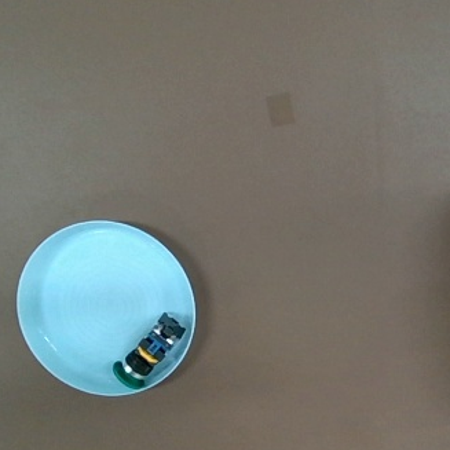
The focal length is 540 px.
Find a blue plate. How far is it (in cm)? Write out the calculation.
Location: (98, 282)
Edge pixels: (41, 244), (170, 372)
Size in the image = √((170 − 41)² + (372 − 244)²) = 182 px
Actual size ≈ 18.7 cm
Depth = focal length × actual size / size in the image = 540 × 18.7 / 182 = 55.5 cm
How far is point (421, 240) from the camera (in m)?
0.548
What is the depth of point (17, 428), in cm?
59.6
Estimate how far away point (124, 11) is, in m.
0.515
